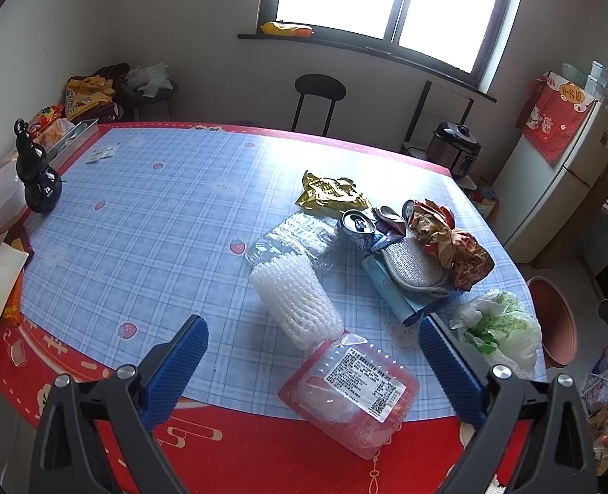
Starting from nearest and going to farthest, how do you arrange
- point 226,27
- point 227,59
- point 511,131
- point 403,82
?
point 226,27
point 227,59
point 403,82
point 511,131

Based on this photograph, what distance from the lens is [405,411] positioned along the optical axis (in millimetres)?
226

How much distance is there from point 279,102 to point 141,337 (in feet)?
4.40

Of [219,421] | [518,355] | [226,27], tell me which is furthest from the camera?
[226,27]

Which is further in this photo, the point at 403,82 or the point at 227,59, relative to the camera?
the point at 403,82

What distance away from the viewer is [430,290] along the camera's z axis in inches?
12.82

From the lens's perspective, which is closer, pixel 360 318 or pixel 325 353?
pixel 325 353

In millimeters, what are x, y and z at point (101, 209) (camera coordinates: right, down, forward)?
(-403, -73, 402)

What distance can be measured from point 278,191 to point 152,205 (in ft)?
0.80

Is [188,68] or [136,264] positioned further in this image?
[188,68]

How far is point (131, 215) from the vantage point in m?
0.41

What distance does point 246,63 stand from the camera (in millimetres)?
1076

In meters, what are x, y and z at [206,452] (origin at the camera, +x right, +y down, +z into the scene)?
(-0.110, 0.225, 0.208)

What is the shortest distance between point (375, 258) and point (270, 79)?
1.22 m

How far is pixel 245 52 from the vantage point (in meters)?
1.03

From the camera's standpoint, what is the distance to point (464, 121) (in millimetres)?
1317

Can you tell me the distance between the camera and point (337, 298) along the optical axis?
363 mm

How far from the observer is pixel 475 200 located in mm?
1464

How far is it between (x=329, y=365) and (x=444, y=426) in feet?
0.63

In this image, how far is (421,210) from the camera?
39.2 centimetres

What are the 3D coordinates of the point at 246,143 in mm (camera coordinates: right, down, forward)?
(-142, -253, 599)

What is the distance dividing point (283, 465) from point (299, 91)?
1322 mm

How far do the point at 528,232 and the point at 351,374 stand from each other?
1765 mm
